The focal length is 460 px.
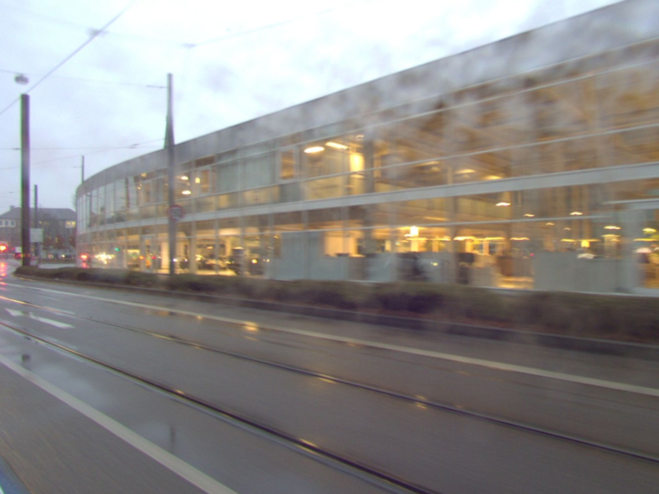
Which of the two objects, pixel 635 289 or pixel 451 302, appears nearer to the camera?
pixel 451 302

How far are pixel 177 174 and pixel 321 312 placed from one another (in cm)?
2061

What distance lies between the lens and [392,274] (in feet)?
51.4

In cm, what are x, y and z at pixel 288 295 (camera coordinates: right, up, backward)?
(-104, -120, -1196)

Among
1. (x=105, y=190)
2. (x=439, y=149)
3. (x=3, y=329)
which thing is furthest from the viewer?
(x=105, y=190)

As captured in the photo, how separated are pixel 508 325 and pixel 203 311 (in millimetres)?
7738

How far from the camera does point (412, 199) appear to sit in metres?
14.8

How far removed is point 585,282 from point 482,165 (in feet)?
44.6

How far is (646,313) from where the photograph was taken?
660cm

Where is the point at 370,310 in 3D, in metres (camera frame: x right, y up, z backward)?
(0.90, -1.34, -10.03)

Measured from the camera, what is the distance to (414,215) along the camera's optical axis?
65.0 ft

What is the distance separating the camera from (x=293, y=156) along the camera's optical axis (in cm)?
2304

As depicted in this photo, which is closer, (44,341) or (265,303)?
(44,341)

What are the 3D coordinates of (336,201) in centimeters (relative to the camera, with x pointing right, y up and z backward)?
(30, 164, -1717)

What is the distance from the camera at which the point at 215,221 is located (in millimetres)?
23016

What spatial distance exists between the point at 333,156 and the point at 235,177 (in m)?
5.27

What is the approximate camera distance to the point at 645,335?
21.5ft

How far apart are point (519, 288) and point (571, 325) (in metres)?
5.10

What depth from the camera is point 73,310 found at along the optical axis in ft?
41.6

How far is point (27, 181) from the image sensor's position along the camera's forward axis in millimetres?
35106

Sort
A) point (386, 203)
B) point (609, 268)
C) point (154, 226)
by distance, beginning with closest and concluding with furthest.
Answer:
point (609, 268), point (386, 203), point (154, 226)

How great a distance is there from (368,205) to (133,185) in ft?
72.4

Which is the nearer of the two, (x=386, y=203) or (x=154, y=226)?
(x=386, y=203)
